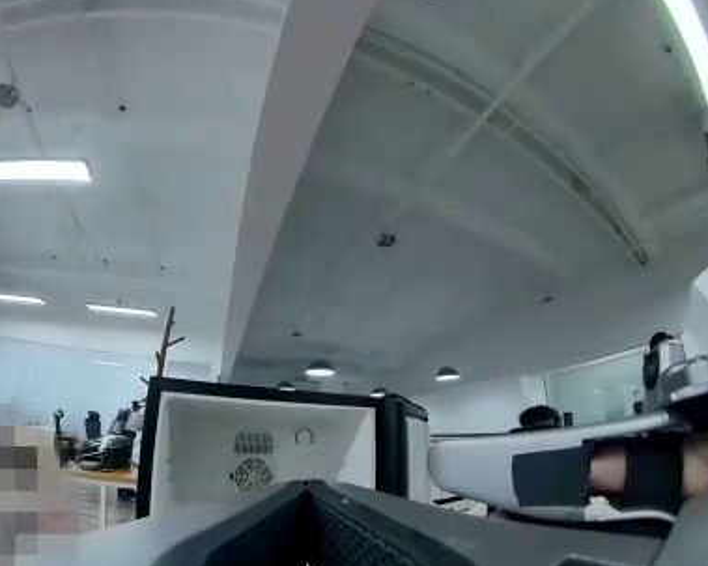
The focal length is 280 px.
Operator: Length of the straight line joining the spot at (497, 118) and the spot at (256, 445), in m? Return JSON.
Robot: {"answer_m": 2.80}
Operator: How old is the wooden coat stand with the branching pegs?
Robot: Can't tell from the photo.
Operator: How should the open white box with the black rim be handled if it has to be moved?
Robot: Support it from underneath on both sides and keep it level, without pulling on its open door or lid.
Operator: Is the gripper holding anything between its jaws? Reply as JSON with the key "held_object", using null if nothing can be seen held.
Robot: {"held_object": null}
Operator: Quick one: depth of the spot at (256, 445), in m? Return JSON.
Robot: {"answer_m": 0.52}
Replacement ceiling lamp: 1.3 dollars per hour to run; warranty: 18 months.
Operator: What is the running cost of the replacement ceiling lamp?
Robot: 1.3 dollars per hour
